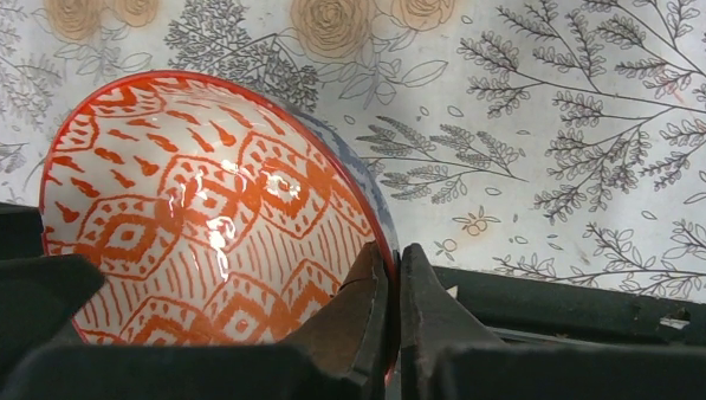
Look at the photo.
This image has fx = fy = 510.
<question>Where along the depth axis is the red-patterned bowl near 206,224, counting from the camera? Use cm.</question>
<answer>Roughly 19.4 cm</answer>
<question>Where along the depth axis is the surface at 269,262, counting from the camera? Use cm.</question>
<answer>Roughly 19.5 cm</answer>
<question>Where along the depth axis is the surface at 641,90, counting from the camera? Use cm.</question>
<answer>Roughly 18.2 cm</answer>
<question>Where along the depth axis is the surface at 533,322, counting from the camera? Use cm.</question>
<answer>Roughly 21.8 cm</answer>
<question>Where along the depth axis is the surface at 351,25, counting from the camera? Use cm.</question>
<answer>Roughly 22.0 cm</answer>
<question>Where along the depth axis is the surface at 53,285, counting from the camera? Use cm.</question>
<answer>Roughly 14.9 cm</answer>
